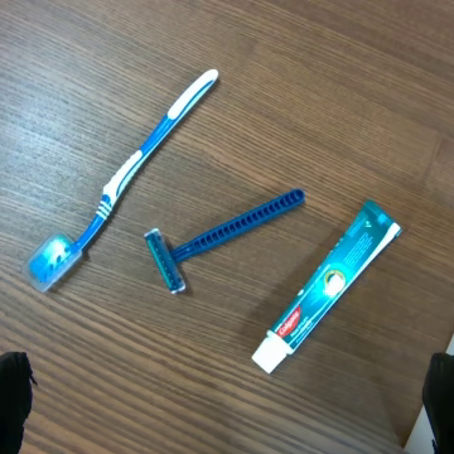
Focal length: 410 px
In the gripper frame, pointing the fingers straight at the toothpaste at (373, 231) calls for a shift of 4.1 inches right and 2.4 inches down.
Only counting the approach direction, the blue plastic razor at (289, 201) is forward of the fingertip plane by 7.7 inches.
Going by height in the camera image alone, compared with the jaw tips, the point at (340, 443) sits lower.
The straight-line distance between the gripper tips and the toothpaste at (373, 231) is 9.0 inches.
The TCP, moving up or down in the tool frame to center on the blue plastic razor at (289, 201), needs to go 1.5 inches down.
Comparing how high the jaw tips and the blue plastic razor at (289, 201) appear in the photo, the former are lower.
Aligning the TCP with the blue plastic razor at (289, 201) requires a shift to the right.
